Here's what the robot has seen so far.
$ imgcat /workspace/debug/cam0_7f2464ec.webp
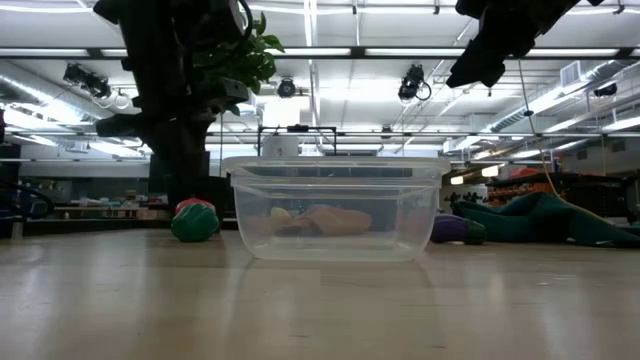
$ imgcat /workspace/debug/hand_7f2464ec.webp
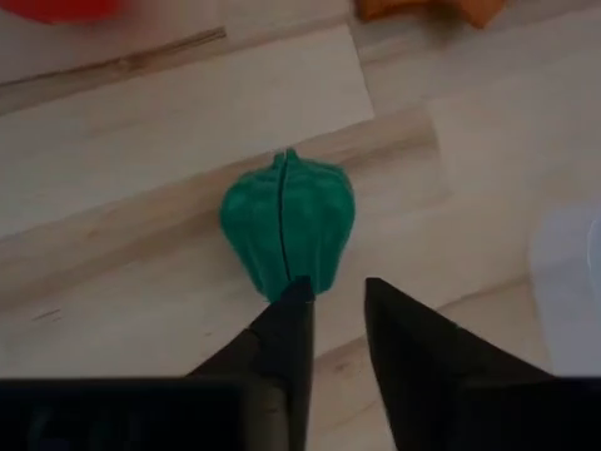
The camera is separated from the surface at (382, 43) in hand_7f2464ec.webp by 0.179 meters.
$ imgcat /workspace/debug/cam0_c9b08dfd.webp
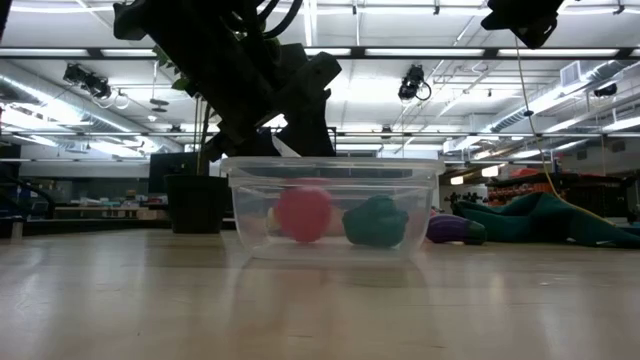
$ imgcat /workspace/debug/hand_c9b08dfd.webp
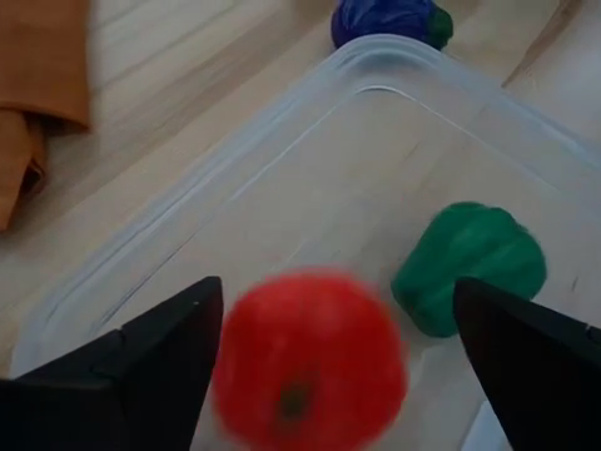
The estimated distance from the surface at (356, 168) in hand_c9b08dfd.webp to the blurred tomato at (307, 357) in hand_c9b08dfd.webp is 0.124 meters.
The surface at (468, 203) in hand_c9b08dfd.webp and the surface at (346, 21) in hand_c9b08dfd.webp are 0.131 meters apart.
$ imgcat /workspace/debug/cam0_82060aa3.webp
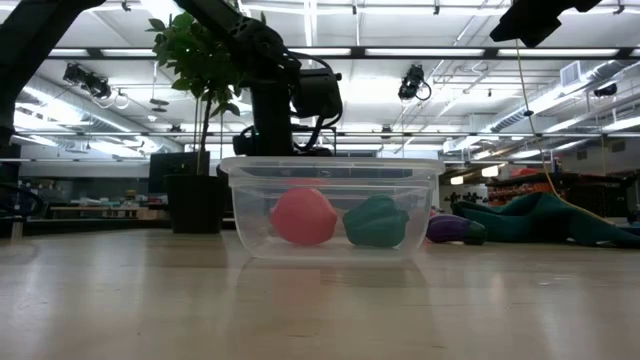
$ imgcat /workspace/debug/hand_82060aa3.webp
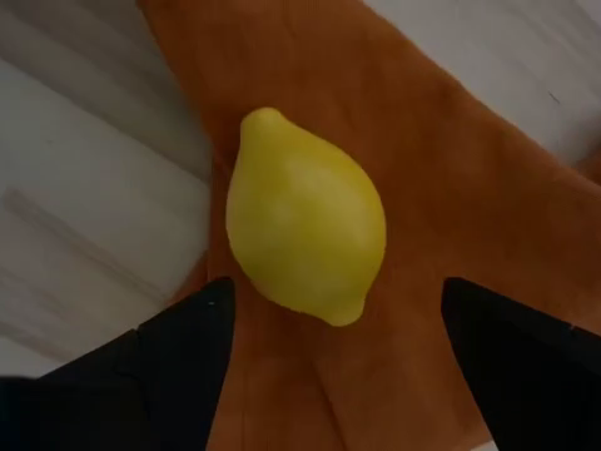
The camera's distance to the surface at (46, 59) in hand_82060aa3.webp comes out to 0.118 meters.
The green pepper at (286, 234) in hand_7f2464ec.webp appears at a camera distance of 0.137 meters.
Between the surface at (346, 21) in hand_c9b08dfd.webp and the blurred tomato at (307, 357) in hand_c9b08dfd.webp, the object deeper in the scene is the surface at (346, 21) in hand_c9b08dfd.webp.
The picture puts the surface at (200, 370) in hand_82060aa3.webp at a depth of 0.080 meters.
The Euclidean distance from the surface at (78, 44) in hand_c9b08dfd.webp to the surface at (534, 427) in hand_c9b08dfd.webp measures 0.246 meters.
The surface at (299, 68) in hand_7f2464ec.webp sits 0.174 meters from the camera.
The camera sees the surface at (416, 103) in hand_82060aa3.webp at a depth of 0.123 meters.
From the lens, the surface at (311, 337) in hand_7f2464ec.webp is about 0.085 meters away.
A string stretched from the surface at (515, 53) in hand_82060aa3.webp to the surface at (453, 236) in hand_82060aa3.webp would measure 0.087 meters.
